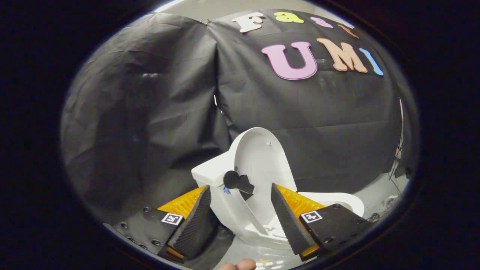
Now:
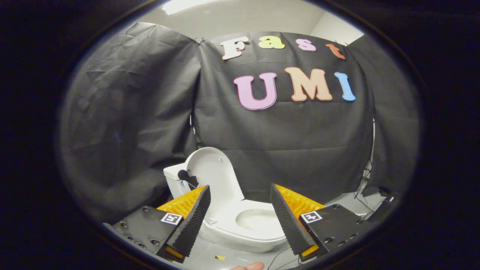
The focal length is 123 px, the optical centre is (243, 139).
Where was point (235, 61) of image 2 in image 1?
[257, 32]
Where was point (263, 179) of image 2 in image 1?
[311, 163]
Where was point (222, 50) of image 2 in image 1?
[236, 25]
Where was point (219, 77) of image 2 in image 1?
[241, 49]
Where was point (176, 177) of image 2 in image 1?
[218, 181]
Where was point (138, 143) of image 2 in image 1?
[151, 136]
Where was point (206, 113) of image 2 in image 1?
[234, 89]
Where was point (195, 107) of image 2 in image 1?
[219, 84]
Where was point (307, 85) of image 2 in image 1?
[343, 56]
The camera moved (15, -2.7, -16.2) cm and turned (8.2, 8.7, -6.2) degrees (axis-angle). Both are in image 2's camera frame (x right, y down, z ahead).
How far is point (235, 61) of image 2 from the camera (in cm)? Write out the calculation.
Match in image 1: (257, 32)
Lens distortion: too large to triangulate
Estimated depth ≈ 78.7 cm
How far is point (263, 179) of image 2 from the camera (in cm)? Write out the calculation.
Match in image 1: (311, 163)
Lens distortion: too large to triangulate
Estimated depth ≈ 81.7 cm
